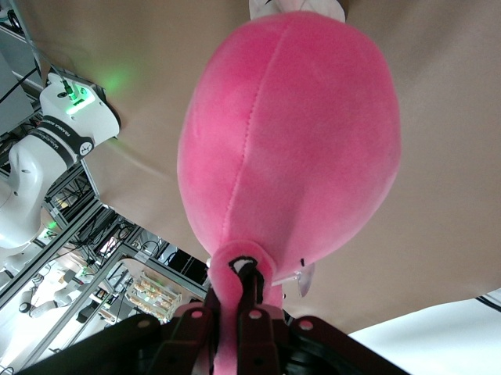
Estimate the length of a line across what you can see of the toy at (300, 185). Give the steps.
Physical size ≈ 12.1 cm
Endpoints: (184, 207), (397, 168)
Size in pixels = sqrt((397 - 184)^2 + (207 - 168)^2) = 217 px
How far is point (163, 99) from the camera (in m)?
0.659
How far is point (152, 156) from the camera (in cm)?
87.8
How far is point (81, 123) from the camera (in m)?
0.734
